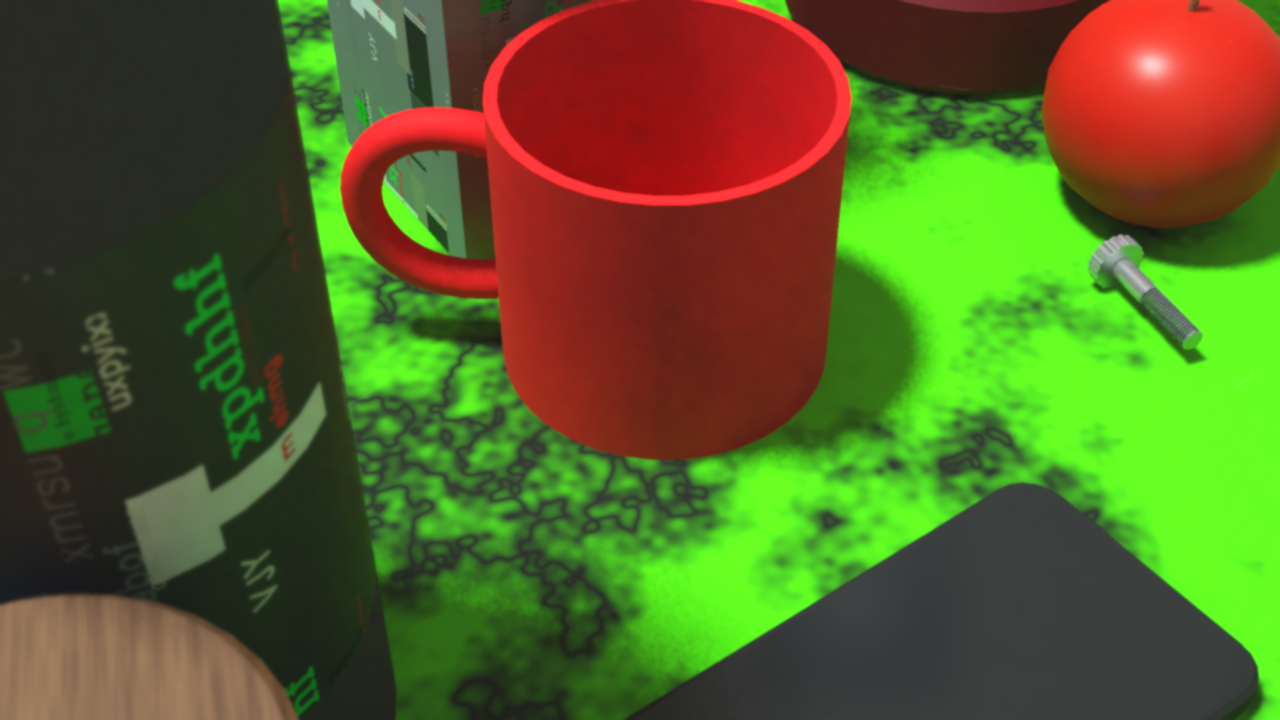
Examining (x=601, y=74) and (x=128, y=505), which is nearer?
(x=128, y=505)

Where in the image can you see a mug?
[637, 274]

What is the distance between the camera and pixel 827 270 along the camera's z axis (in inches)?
15.53

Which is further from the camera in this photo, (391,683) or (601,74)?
(601,74)

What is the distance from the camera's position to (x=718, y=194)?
1.160 ft

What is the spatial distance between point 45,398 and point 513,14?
0.206 meters

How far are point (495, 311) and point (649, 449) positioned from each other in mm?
66

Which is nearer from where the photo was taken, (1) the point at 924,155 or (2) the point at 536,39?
(2) the point at 536,39

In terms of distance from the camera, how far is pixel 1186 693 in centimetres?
34.6

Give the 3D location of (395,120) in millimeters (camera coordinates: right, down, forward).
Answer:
(-56, -55, 390)

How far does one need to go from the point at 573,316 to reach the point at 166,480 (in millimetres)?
144

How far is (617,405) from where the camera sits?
1.292 feet

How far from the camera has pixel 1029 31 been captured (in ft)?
1.617

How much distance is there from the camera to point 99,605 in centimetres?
24.2

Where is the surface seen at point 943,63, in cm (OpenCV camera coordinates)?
(8.9, -8.7, 50.1)

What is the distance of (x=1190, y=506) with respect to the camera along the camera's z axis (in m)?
0.393

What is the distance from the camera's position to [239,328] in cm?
24.5
